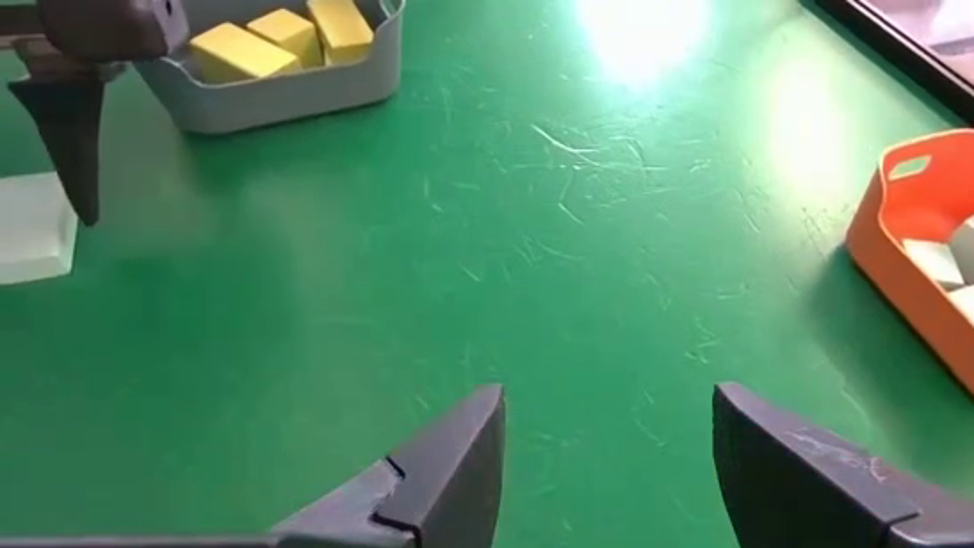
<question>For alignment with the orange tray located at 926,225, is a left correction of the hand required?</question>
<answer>No.</answer>
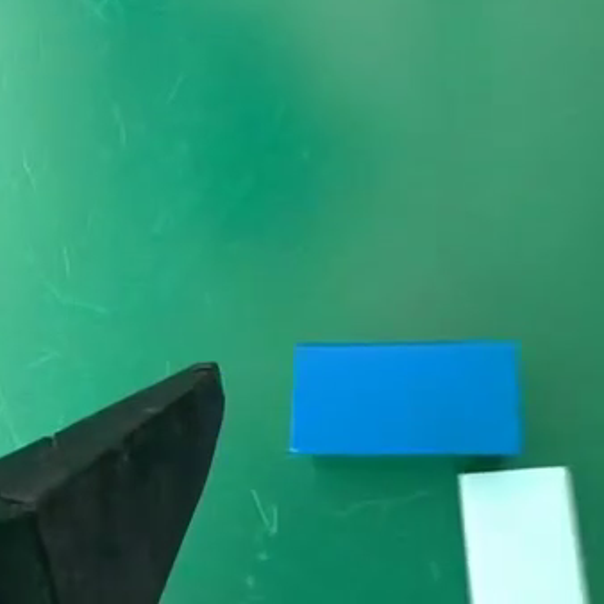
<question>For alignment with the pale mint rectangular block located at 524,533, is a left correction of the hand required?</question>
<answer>No.</answer>
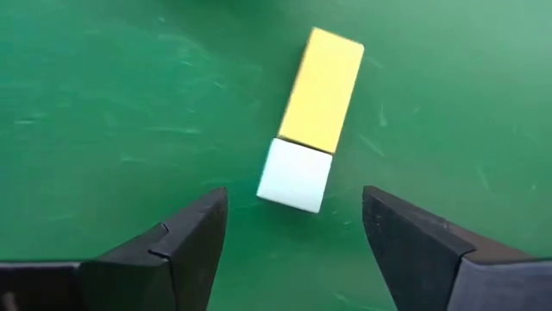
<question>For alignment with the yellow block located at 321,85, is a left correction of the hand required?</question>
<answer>No.</answer>
